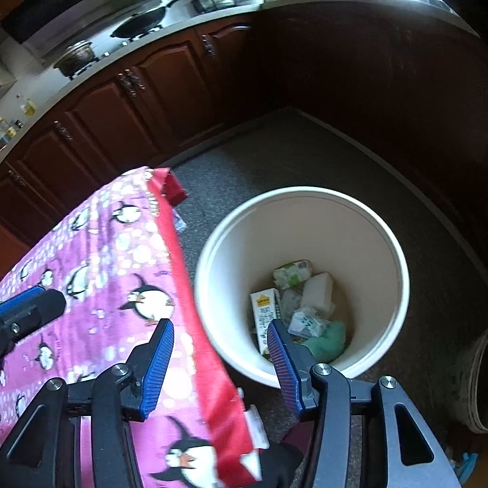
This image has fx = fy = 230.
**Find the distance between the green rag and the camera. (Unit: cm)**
about 37.3 centimetres

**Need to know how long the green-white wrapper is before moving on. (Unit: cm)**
about 8.7 centimetres

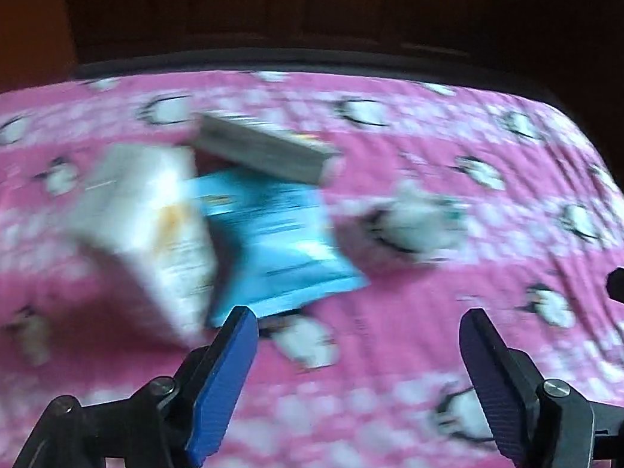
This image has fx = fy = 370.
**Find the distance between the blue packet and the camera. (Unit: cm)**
about 19.8 centimetres

